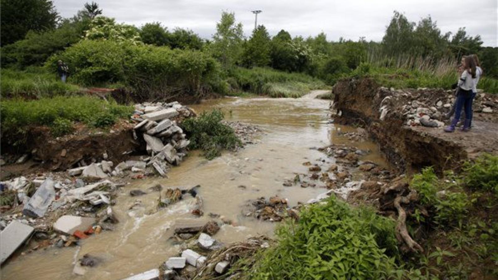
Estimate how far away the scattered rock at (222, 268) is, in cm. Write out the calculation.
Endpoints: (214, 267), (228, 267)
Real size ≈ 15.8 cm
Size in pixels = 228 − 214 = 14 px
Focal length ≈ 320 px
Distance = focal length × real size ÷ size in pixels = 320 × 15.8 ÷ 14 = 361.1 cm
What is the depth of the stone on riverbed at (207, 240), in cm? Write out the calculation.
Endpoints: (198, 236), (213, 245)
Real size ≈ 25.5 cm
Size in pixels = √((213 − 198)² + (245 − 236)²) = 17 px
Distance = focal length × real size ÷ size in pixels = 320 × 25.5 ÷ 17 = 480.0 cm
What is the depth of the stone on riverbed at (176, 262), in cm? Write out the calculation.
Endpoints: (164, 262), (186, 262)
Real size ≈ 27.3 cm
Size in pixels = 186 − 164 = 22 px
Distance = focal length × real size ÷ size in pixels = 320 × 27.3 ÷ 22 = 397.1 cm
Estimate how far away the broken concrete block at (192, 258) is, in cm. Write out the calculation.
Endpoints: (181, 252), (197, 260)
Real size ≈ 23.9 cm
Size in pixels = √((197 − 181)² + (260 − 252)²) = 18 px
Distance = focal length × real size ÷ size in pixels = 320 × 23.9 ÷ 18 = 424.9 cm
